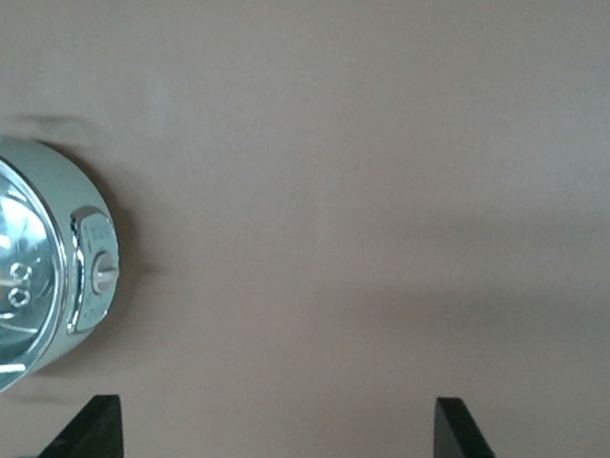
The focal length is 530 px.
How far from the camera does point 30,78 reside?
576 millimetres

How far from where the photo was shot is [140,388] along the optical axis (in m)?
0.609

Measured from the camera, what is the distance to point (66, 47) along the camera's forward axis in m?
0.572

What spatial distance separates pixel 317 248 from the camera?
587 mm

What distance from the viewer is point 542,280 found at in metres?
0.583

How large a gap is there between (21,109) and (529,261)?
58.3 cm

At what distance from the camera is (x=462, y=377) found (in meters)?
0.596

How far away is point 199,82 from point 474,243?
0.347m

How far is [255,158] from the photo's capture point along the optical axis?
57.9cm

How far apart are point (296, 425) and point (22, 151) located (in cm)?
40.7

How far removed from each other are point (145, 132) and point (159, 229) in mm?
107

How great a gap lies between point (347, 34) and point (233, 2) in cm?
12.6

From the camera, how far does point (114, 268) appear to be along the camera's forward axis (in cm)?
53.3

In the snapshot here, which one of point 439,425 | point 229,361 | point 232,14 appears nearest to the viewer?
point 439,425

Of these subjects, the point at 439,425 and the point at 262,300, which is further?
the point at 262,300

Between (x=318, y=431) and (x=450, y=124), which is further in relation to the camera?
(x=318, y=431)

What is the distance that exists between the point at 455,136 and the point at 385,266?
160 mm

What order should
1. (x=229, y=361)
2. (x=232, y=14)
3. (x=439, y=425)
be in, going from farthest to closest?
(x=229, y=361), (x=232, y=14), (x=439, y=425)

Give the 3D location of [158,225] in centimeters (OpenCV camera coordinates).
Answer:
(-16.2, -0.4, 58.9)

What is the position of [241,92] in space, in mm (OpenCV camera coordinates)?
(-68, -147, 572)

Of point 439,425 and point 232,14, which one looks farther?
point 232,14

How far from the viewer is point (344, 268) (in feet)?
1.928

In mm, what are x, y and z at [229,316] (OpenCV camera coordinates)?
(-84, 97, 597)
